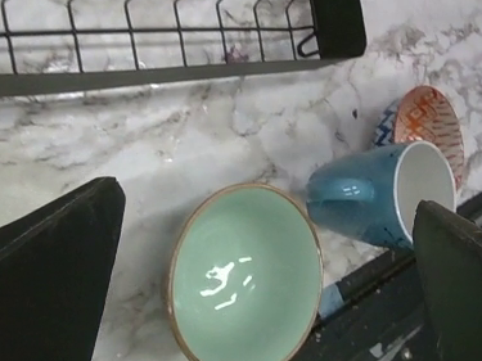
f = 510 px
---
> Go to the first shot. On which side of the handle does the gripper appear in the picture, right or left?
left
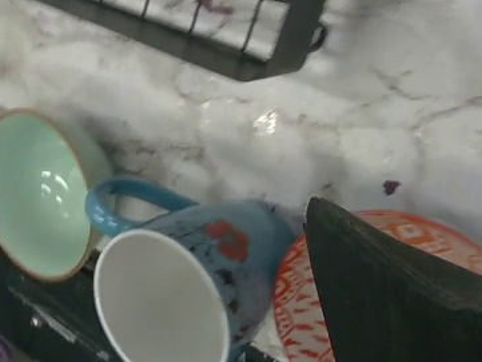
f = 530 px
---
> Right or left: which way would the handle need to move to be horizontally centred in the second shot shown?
right
